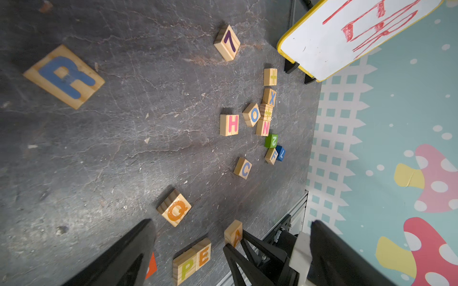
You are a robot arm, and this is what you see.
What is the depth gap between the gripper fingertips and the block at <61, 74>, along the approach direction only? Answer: approx. 2.1 inches
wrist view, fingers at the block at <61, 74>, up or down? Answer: up
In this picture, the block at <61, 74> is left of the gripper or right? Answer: left
